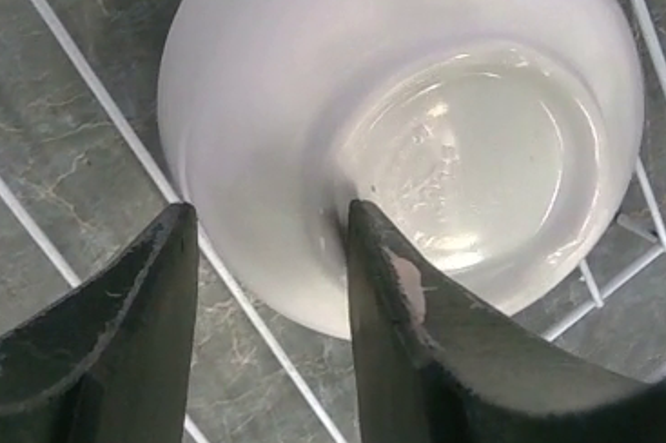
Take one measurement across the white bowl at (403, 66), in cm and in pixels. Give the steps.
True size ≈ 10.0 cm
Edges: (160, 131), (637, 59)
Size in pixels = √((637 - 160)² + (131 - 59)²) = 482 px
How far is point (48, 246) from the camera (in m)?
0.20
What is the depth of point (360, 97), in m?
0.14
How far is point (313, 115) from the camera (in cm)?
14.3
